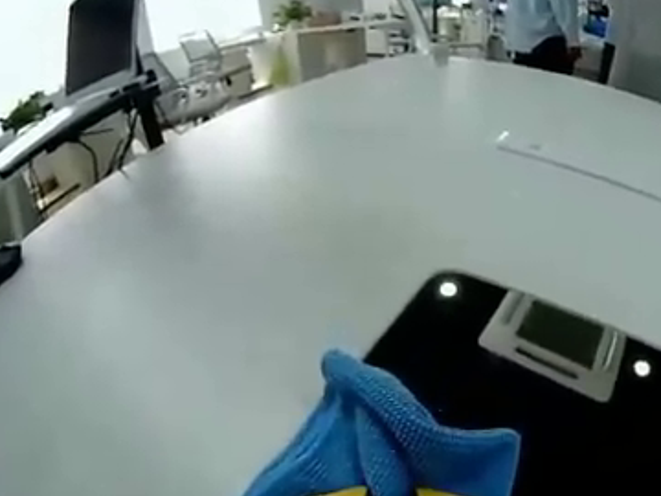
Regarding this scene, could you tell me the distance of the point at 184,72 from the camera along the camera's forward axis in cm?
339.7

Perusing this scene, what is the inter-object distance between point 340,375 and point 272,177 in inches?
10.34

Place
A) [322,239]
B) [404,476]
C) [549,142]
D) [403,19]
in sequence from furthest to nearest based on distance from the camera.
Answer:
[403,19], [549,142], [322,239], [404,476]

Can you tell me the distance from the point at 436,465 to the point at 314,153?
0.33m

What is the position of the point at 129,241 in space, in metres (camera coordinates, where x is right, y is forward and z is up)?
(-0.179, 0.312, 0.012)

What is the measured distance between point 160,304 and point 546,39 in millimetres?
2047

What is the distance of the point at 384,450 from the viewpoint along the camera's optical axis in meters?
0.11

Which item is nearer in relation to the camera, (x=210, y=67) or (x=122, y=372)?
(x=122, y=372)

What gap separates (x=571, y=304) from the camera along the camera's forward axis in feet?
0.59

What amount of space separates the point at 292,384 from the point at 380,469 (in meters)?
0.07

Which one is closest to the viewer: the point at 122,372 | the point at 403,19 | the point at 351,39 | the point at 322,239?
the point at 122,372

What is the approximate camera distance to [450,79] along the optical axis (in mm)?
639

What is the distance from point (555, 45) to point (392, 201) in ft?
6.26

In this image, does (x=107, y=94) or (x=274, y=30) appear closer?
(x=107, y=94)

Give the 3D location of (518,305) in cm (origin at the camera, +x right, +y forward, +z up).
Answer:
(9.5, 17.7, -2.7)

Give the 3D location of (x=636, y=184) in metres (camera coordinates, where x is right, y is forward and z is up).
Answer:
(0.284, 0.281, 0.076)

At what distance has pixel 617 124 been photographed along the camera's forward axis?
1.425 ft

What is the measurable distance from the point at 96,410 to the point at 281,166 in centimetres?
27.4

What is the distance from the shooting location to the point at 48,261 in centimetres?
32.7

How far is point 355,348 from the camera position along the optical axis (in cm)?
17.9

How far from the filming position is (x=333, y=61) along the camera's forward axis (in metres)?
3.63

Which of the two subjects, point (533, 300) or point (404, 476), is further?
point (533, 300)

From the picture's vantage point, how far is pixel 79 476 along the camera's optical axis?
0.14 metres
